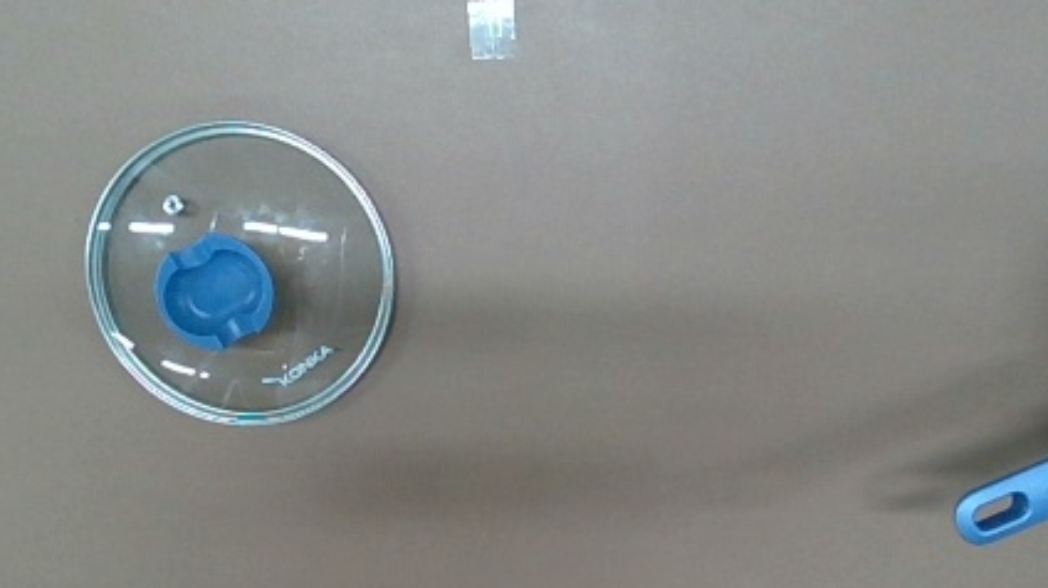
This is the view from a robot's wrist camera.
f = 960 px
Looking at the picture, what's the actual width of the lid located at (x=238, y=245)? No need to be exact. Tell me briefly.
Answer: The breadth of the lid located at (x=238, y=245) is about 17 centimeters.
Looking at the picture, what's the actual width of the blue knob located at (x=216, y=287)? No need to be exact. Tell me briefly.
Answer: The breadth of the blue knob located at (x=216, y=287) is about 6 centimeters.
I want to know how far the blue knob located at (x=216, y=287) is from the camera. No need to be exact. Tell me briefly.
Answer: The estimated depth of the blue knob located at (x=216, y=287) from the camera is 50 centimeters.
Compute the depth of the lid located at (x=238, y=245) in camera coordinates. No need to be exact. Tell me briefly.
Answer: From where the picture was taken, the lid located at (x=238, y=245) is about 49 centimeters away.
